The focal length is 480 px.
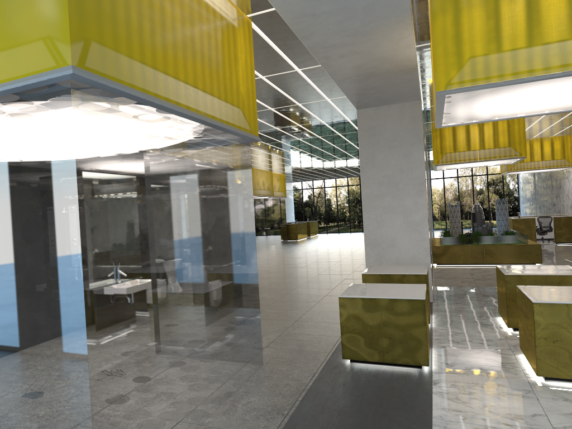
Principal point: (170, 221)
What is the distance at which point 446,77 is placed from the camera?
6.61 metres

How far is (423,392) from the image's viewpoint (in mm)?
6630

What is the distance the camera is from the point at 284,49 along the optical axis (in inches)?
381

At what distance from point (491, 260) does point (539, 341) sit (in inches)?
563

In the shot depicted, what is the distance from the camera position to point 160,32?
5352 mm

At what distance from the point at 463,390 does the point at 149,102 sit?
5.80 meters

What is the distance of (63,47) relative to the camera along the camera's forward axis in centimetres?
401

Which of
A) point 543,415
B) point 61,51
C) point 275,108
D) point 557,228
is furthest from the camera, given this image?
point 557,228

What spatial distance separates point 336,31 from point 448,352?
228 inches

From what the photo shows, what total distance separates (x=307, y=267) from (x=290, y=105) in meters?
9.36

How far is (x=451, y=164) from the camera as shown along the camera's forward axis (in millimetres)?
19105

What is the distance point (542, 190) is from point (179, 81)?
39137mm

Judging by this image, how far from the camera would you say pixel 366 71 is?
9.64 metres

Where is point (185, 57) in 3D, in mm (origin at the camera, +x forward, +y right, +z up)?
(5885, 200, 2024)

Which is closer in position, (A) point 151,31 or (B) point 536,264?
(A) point 151,31

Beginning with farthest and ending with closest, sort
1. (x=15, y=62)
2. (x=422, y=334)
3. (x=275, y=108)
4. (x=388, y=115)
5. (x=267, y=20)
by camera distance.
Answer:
(x=275, y=108)
(x=388, y=115)
(x=267, y=20)
(x=422, y=334)
(x=15, y=62)

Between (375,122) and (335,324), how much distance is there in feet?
19.5

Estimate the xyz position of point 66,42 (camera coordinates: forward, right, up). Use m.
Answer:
(3.99, -0.87, 1.50)

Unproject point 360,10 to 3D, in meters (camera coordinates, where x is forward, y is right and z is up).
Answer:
(6.67, 2.67, 2.95)

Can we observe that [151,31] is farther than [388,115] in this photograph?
No

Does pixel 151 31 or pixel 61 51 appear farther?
pixel 151 31

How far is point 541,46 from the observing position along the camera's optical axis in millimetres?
6093

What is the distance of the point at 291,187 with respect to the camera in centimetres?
5301
